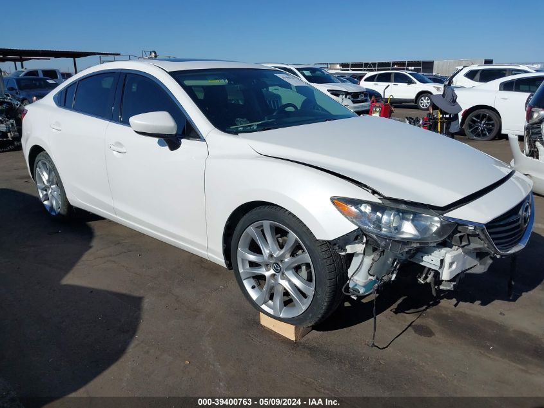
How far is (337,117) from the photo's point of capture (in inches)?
151

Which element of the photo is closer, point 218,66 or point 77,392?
point 77,392

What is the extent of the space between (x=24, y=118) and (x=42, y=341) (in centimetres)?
311

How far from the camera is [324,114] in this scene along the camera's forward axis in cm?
387

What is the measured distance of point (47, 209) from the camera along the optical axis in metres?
5.13

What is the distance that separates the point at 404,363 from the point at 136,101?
113 inches

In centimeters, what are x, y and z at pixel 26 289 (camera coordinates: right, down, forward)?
(-198, 68, 362)

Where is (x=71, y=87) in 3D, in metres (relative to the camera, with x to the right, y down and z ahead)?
(-2.05, -1.19, 4.59)

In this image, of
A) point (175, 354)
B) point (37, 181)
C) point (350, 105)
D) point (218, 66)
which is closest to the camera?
point (175, 354)

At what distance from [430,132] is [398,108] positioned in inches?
766

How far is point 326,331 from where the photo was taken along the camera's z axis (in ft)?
9.86

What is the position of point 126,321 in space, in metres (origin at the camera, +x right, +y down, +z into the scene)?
(-1.01, 0.82, 3.14)

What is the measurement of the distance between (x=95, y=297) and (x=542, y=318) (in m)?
3.26

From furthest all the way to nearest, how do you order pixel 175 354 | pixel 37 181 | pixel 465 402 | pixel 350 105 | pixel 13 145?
pixel 350 105 > pixel 13 145 > pixel 37 181 > pixel 175 354 > pixel 465 402

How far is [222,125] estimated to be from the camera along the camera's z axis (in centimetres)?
325

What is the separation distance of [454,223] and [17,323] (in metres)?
2.93

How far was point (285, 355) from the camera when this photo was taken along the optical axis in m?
2.76

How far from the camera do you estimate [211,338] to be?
2.94m

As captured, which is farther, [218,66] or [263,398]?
[218,66]

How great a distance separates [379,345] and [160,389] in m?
1.35

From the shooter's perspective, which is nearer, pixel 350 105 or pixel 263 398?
pixel 263 398

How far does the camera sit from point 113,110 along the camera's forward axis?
3935mm

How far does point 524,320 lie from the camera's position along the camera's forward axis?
10.2 feet
